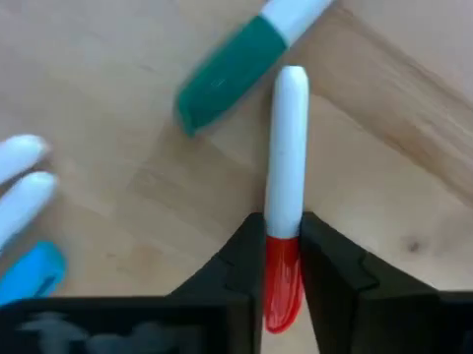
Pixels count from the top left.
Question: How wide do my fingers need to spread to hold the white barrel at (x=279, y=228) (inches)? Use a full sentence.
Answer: From the image, the width of the white barrel at (x=279, y=228) is estimated at 0.4 inches.

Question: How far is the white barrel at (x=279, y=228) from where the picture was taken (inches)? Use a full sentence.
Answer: Along the camera's viewing axis, the white barrel at (x=279, y=228) is 3.9 inches out.

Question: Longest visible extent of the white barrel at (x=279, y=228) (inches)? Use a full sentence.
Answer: Judging from the image, the white barrel at (x=279, y=228) is about 2.0 inches long.

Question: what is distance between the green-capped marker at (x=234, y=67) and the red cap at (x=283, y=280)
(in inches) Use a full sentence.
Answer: As the crow flies, the green-capped marker at (x=234, y=67) to the red cap at (x=283, y=280) is 2.6 inches.

